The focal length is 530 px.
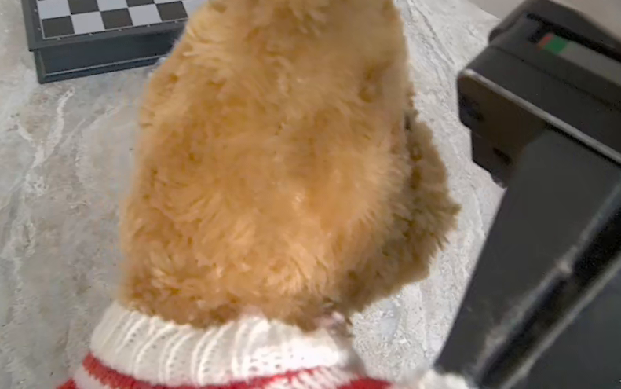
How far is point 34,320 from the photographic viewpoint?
1.207 feet

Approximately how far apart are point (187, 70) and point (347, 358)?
0.074m

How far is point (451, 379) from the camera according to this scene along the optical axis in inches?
4.15

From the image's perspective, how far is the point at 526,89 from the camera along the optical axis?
117mm

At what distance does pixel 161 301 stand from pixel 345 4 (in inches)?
3.25

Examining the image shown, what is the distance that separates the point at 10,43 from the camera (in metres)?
0.513

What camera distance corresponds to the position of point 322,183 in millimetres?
132

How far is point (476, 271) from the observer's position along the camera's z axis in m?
0.111

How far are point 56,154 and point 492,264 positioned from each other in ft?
1.417

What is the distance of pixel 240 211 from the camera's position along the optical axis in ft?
0.431

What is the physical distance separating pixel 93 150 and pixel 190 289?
0.369m

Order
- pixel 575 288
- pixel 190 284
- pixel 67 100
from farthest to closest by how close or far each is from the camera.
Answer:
1. pixel 67 100
2. pixel 190 284
3. pixel 575 288

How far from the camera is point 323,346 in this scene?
12.0cm

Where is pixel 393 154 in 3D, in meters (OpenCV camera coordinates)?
(0.020, -0.009, 0.135)

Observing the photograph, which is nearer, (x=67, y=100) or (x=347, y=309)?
(x=347, y=309)

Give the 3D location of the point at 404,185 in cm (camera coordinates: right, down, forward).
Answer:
(2.4, -0.2, 14.0)

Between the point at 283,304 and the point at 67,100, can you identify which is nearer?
the point at 283,304

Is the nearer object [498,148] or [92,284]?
[498,148]

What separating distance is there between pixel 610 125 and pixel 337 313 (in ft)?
0.242

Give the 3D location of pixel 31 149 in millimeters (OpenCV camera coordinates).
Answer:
(-247, -37, 448)

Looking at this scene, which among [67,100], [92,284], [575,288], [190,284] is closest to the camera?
[575,288]

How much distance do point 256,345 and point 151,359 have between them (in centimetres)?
2.7

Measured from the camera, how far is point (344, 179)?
13.2cm
